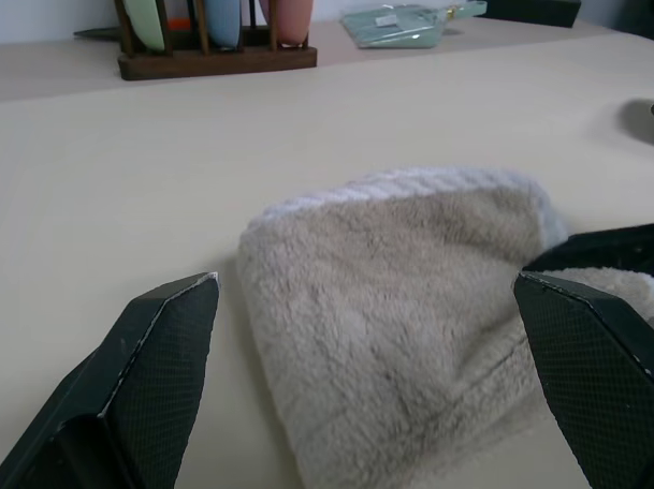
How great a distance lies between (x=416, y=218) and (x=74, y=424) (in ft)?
0.486

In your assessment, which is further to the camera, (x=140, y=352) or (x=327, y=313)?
(x=327, y=313)

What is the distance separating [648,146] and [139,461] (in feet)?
1.463

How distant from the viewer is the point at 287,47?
0.478 metres

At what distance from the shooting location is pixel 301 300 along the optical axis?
5.70 inches

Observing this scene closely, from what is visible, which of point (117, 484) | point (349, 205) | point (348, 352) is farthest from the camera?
point (349, 205)

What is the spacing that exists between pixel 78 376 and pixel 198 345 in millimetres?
29

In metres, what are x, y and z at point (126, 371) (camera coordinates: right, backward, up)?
(-0.029, -0.061, -0.018)

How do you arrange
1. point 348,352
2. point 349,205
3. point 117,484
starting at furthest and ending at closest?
point 349,205, point 348,352, point 117,484

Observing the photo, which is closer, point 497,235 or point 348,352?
point 348,352

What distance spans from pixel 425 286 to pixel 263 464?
0.275 feet

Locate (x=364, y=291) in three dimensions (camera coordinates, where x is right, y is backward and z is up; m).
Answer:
(0.014, -0.153, -0.017)

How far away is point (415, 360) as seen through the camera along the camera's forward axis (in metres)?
0.131

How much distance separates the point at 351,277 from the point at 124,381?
10.5 centimetres

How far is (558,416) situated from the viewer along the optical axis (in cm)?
8.3

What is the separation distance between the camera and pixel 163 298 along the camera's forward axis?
7.5 centimetres

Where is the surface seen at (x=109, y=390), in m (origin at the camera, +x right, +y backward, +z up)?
(-0.030, -0.058, -0.020)

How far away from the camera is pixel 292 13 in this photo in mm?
447

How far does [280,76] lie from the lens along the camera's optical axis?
462 millimetres

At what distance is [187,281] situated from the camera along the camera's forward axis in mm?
93

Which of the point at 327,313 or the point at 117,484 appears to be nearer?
the point at 117,484

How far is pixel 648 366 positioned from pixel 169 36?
483 millimetres

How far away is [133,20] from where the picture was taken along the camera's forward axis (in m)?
0.402
